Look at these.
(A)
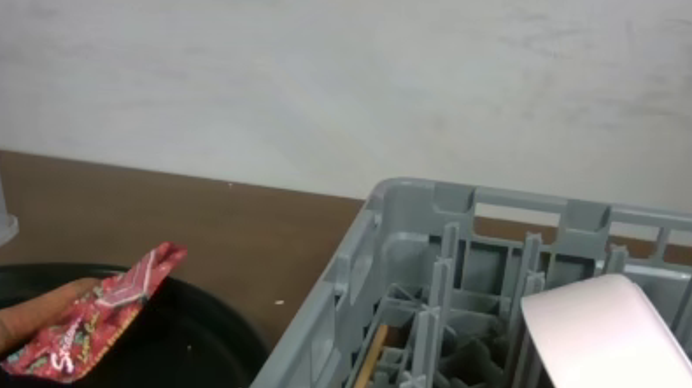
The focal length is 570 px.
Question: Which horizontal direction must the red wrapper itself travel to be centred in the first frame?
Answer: Right

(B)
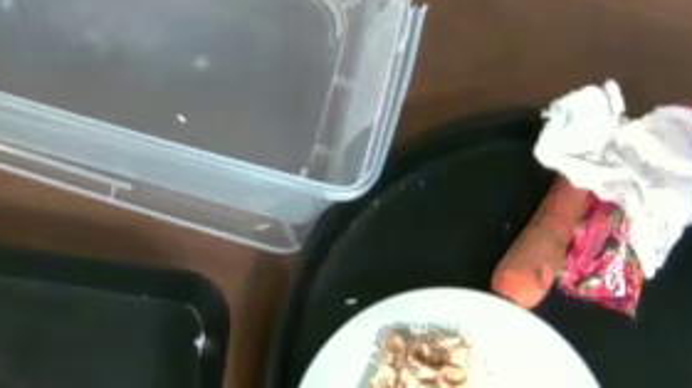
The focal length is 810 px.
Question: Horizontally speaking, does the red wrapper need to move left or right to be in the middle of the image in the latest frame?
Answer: Left

